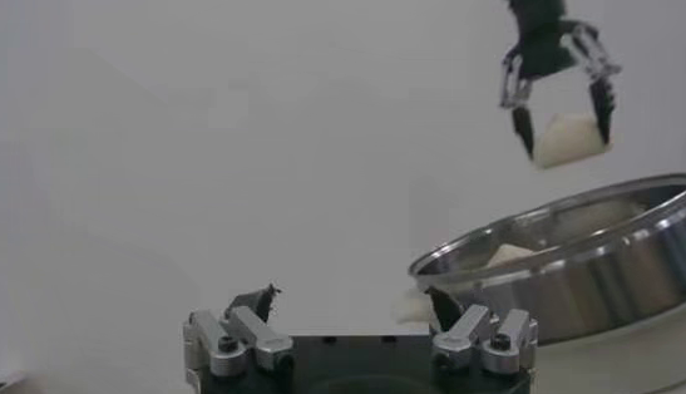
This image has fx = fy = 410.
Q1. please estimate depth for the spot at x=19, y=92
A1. 26.4in

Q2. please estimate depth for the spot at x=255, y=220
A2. 28.2in

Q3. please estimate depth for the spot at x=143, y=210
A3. 27.3in

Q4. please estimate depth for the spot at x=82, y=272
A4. 26.6in

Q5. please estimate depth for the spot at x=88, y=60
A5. 27.0in

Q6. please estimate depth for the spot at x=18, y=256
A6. 26.1in

